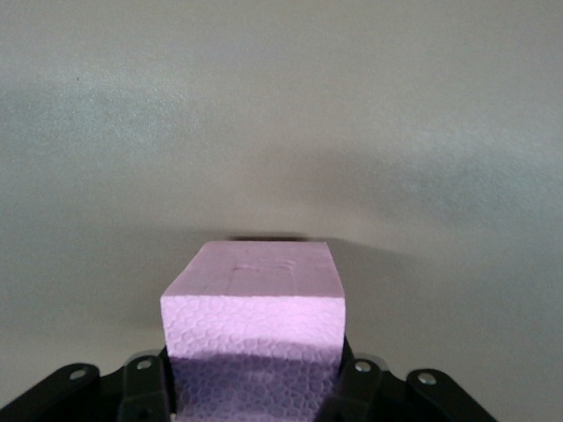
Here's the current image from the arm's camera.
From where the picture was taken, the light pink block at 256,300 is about 11 cm away.
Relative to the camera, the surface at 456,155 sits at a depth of 18 cm.
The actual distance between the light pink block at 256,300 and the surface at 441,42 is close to 15 cm.
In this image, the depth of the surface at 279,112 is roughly 17 cm.
